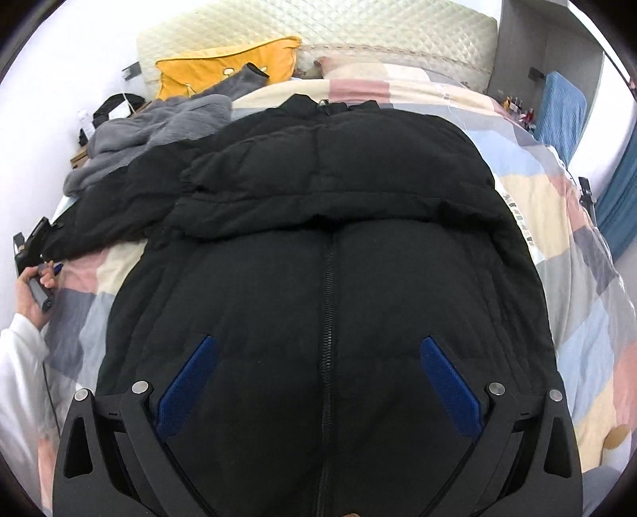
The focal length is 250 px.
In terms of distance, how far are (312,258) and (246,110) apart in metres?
0.544

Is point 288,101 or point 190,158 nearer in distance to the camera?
point 190,158

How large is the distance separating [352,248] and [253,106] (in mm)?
559

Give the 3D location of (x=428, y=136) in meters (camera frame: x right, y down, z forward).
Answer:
(0.140, -0.159, 0.250)

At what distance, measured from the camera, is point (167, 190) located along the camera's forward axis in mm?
328

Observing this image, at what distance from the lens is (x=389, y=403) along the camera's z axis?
132 mm

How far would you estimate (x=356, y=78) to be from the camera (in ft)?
2.052

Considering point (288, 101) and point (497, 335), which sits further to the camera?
point (288, 101)

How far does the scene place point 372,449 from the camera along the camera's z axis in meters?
0.118

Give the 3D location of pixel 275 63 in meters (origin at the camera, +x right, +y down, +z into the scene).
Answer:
(-0.148, -0.734, 0.661)

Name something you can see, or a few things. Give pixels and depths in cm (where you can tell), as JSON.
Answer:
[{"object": "blue towel", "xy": [561, 107]}, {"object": "cream quilted headboard", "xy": [358, 28]}, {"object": "bed", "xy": [557, 222]}, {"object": "black jacket", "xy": [327, 247], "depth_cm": 24.1}, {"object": "yellow pillow", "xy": [223, 71], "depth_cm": 68.5}]

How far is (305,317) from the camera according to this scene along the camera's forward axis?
7.20 inches

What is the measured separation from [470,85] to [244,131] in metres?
1.172

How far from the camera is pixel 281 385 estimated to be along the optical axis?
0.149m

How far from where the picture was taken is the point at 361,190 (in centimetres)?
24.0

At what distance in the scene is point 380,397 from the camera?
0.135 metres

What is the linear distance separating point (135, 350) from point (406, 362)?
24.7 cm

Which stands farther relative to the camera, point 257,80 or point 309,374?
point 257,80
